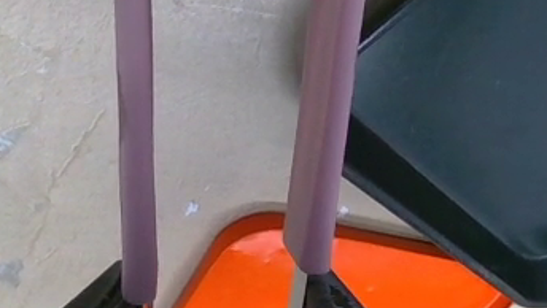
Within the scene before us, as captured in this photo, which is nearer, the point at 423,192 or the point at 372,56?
the point at 372,56

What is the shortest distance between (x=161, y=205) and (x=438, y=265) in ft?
0.505

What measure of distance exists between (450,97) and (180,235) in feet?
0.427

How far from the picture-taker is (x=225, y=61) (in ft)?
0.809

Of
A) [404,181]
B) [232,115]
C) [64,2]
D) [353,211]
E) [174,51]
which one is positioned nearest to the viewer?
[64,2]

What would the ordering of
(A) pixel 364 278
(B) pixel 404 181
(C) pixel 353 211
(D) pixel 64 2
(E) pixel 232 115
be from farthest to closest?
(A) pixel 364 278
(C) pixel 353 211
(B) pixel 404 181
(E) pixel 232 115
(D) pixel 64 2

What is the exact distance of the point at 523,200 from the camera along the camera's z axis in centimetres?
34.4

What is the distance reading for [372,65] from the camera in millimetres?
262

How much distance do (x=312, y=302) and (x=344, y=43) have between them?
4.6 cm

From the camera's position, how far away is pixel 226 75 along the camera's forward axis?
0.251 meters

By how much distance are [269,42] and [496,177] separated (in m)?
0.143

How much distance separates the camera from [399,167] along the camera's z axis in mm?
297

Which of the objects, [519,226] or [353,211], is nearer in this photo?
[353,211]

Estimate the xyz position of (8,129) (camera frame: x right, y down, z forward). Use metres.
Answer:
(-0.095, -0.009, 0.243)

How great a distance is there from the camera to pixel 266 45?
0.247m

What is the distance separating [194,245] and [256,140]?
0.064 m

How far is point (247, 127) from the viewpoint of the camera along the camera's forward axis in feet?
0.885

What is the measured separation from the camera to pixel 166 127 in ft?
0.854

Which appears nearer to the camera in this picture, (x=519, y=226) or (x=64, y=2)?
(x=64, y=2)

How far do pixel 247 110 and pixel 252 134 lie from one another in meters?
0.013

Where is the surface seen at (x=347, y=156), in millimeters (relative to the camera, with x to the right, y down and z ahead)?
(28, 1, 266)

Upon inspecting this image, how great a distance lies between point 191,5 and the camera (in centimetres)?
22.9

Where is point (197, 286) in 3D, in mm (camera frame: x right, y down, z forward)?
(-35, 61, 316)
